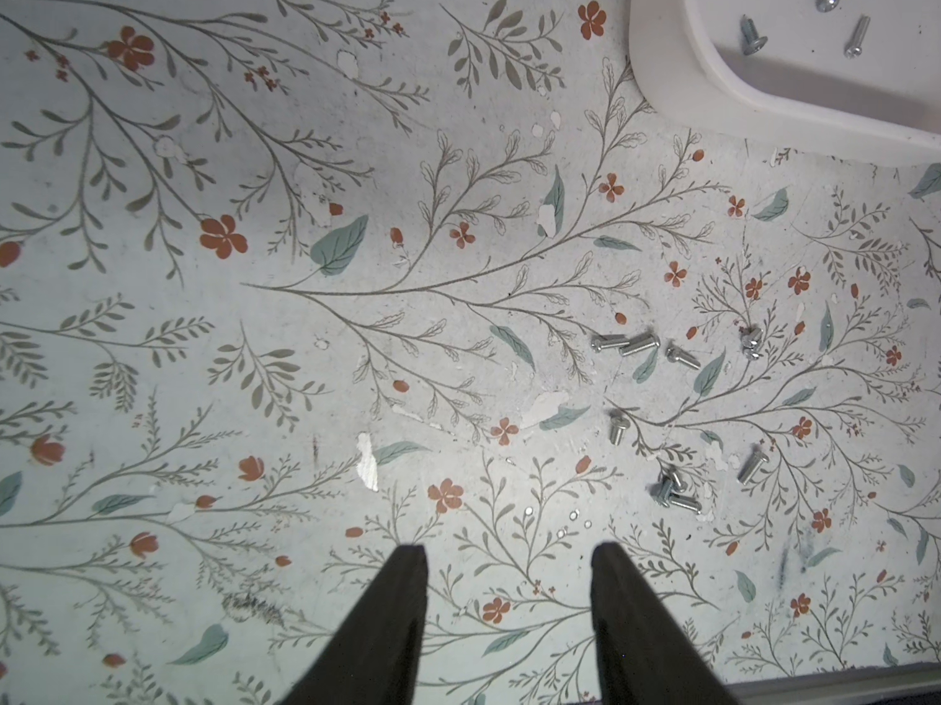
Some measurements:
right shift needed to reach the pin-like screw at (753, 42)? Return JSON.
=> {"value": true}
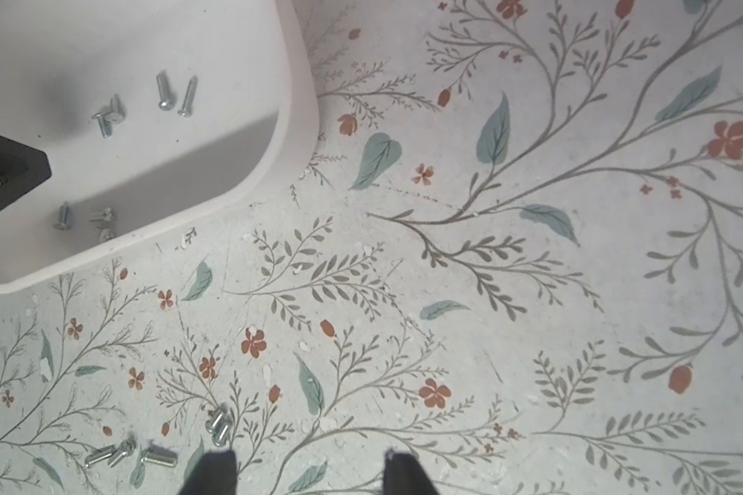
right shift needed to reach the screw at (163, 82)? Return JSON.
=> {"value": false}
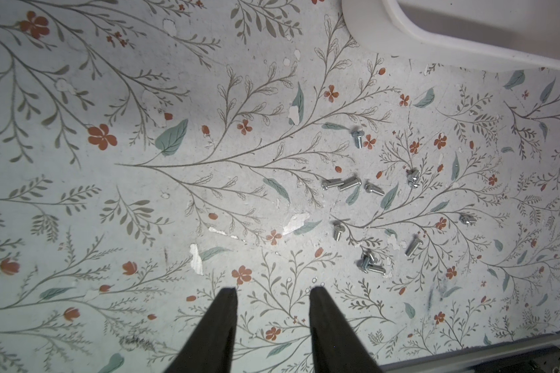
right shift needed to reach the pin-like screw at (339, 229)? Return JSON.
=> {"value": true}
